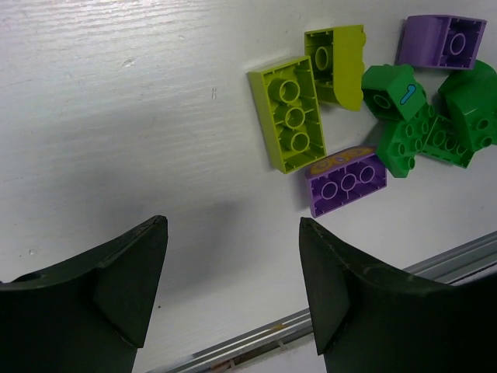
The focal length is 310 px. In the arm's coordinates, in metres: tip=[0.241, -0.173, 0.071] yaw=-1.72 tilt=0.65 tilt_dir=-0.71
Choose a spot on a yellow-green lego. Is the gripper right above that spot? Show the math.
Yellow-green lego: at (283, 89)
Where the gripper would land: (201, 186)
Gap right in the picture ≈ 0.048 m
Gap up in the picture ≈ 0.061 m
Picture right, in the arm's axes = (cos(yaw), sin(yaw)) = (cos(-1.72), sin(-1.72)) = (-0.149, -0.989)
Picture up, in the arm's axes = (-sin(yaw), cos(yaw)) = (0.989, -0.149)
Move = gap right × picture right + gap up × picture up = 0.048 × (-0.149, -0.989) + 0.061 × (0.989, -0.149) = (0.053, -0.057) m
New position = tip + move = (0.241, -0.173) + (0.053, -0.057) = (0.294, -0.230) m
Distance to move = √(0.053² + (-0.057)²) = 0.078 m
Lined up (within 0.02 m)? 0.078 ≥ 0.02, so no
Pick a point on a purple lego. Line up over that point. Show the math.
Purple lego: at (439, 42)
Where the gripper would land: (201, 186)
Gap right in the picture ≈ 0.155 m
Gap up in the picture ≈ 0.090 m
Picture right, in the arm's axes = (cos(yaw), sin(yaw)) = (cos(-1.72), sin(-1.72)) = (-0.149, -0.989)
Picture up, in the arm's axes = (-sin(yaw), cos(yaw)) = (0.989, -0.149)
Move = gap right × picture right + gap up × picture up = 0.155 × (-0.149, -0.989) + 0.090 × (0.989, -0.149) = (0.066, -0.167) m
New position = tip + move = (0.241, -0.173) + (0.066, -0.167) = (0.307, -0.340) m
Distance to move = √(0.066² + (-0.167)²) = 0.180 m
Lined up to begin with (within 0.02 m)? 0.180 ≥ 0.02, so no
